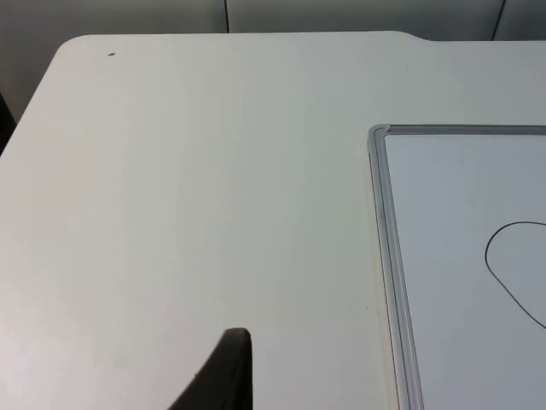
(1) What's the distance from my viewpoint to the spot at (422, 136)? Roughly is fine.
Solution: Relative to the camera, the spot at (422, 136) sits at a depth of 23 in.
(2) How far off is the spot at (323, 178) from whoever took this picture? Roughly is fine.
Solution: The z-distance from the camera to the spot at (323, 178) is 22 in.
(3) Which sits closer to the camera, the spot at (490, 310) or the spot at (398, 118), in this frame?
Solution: In the comparison between the spot at (490, 310) and the spot at (398, 118), the closer to the camera is the spot at (490, 310).
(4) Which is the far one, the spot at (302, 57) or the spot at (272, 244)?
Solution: Comparing the spot at (272, 244) and the spot at (302, 57), the more distant object is the spot at (302, 57).
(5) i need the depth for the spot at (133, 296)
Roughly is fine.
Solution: Looking through the camera, the spot at (133, 296) is about 18 in away.
